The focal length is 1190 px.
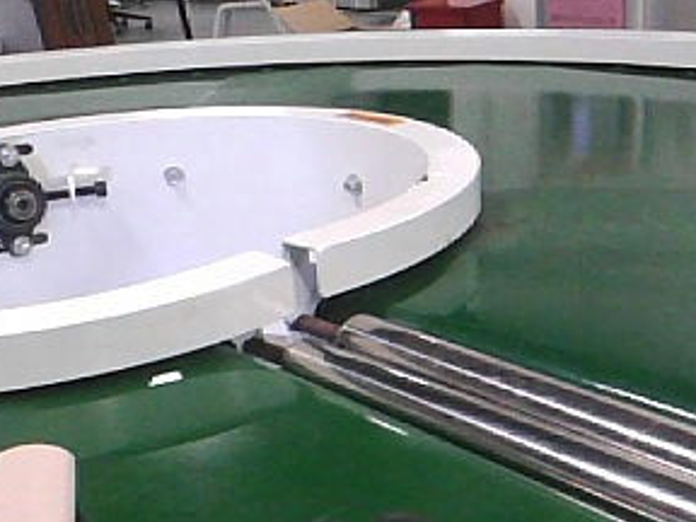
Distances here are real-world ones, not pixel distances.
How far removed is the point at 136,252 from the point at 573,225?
1.574ft

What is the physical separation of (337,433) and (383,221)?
0.225 meters

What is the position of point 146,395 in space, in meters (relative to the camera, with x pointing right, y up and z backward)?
(-0.106, -0.071, -0.624)

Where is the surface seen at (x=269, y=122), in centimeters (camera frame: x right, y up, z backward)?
(-7.4, 13.3, -114.1)

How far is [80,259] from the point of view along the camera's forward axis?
3.824ft

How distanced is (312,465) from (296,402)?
0.069m

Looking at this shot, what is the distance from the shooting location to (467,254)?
32.80 inches

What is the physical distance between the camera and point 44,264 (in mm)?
1154

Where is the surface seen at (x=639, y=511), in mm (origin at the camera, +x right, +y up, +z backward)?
(120, -103, -486)

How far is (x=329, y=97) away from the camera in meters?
1.457

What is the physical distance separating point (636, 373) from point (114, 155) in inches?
26.69

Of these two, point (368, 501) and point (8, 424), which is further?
point (8, 424)

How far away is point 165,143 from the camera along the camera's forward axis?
1.163m

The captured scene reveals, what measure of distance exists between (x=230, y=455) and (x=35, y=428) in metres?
0.110

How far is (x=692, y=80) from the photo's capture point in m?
1.374

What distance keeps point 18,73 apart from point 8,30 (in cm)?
58.7

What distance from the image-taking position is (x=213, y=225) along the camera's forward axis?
3.824 feet

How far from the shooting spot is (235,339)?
2.254 feet

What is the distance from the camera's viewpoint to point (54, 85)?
1.666 metres
